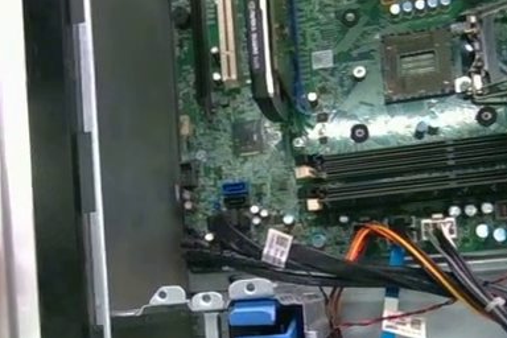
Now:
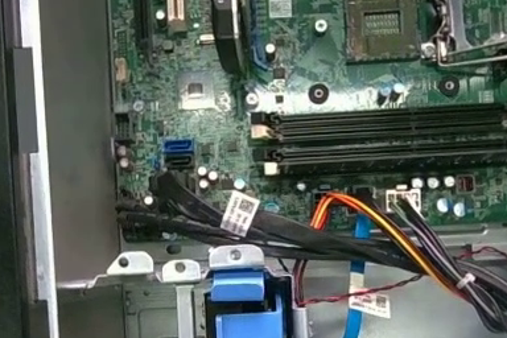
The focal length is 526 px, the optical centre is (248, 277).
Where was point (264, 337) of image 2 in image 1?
out of view
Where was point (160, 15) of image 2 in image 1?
[216, 76]
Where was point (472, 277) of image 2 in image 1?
[501, 301]
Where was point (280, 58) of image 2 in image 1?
[323, 104]
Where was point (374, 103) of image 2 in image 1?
[412, 138]
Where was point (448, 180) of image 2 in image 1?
[485, 206]
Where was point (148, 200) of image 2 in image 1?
[209, 236]
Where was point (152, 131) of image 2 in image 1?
[213, 176]
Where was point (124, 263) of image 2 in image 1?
[163, 295]
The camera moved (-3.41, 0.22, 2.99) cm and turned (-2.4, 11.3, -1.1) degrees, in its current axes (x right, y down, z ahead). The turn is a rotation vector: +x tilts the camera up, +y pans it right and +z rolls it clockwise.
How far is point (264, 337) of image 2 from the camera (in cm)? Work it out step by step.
Match in image 1: out of view, so can't triangulate
Estimated depth: about 16.7 cm
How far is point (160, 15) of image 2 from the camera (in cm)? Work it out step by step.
Match in image 1: (216, 76)
Lens distortion: small
With the camera's turn undone = (216, 76) rotated by (2.4, -11.3, 1.1) degrees = (112, 42)
Shift in x = 112 - 160 = -48 px
Pixels from centre = 112 - 248 = -136 px
Depth = (focal length * move right - pixels from centre * move ahead) / shift = (526 * (-3.41) - (-136) * 2.99) / (-48) = (-1793.66 - (-406.64)) / (-48) = -1387.02 / (-48) = 28.9 cm
